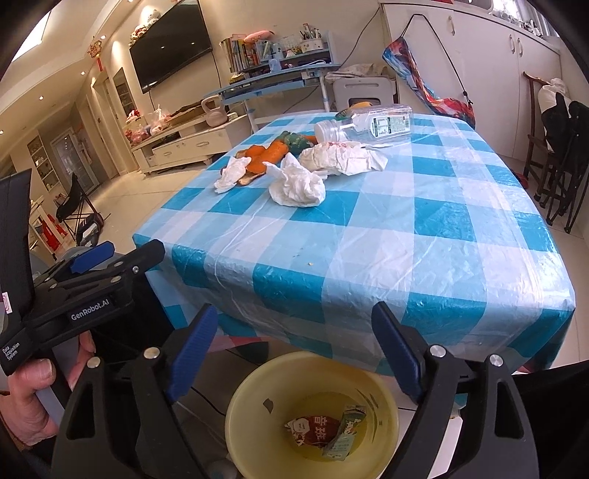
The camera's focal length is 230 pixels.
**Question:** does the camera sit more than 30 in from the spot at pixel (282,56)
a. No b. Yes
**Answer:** b

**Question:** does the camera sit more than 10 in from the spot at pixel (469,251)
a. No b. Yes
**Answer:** a

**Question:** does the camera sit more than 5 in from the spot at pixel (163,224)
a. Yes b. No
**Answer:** a

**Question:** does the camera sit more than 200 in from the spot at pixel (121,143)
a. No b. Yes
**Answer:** a

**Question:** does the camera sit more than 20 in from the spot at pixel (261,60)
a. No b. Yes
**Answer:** b

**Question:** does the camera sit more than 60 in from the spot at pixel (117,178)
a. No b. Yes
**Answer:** b

